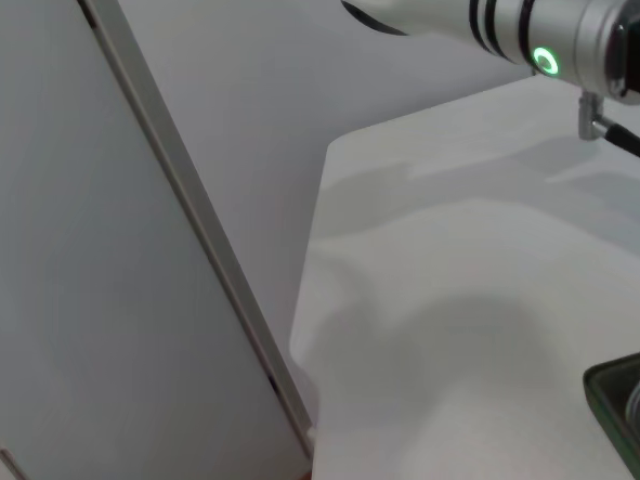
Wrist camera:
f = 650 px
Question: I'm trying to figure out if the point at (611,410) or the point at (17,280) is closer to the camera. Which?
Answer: point at (611,410)

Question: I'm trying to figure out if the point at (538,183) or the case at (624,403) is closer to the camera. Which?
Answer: case at (624,403)

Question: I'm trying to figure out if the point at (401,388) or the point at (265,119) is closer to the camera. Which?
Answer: point at (401,388)

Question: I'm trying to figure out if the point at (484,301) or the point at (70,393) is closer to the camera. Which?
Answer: point at (484,301)

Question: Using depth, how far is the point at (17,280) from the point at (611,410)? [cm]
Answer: 84.6

